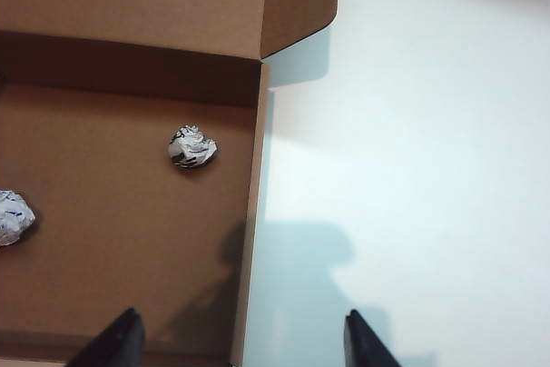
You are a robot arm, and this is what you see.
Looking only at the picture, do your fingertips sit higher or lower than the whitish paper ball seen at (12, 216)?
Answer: lower
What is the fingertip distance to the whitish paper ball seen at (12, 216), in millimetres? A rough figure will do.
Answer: 232 millimeters
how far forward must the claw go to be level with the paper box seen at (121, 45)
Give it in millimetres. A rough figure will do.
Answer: 209 millimeters
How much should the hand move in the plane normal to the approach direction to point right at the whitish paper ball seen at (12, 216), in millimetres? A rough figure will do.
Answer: 166 millimeters left, 82 millimeters down
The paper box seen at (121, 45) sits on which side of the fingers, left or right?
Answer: left
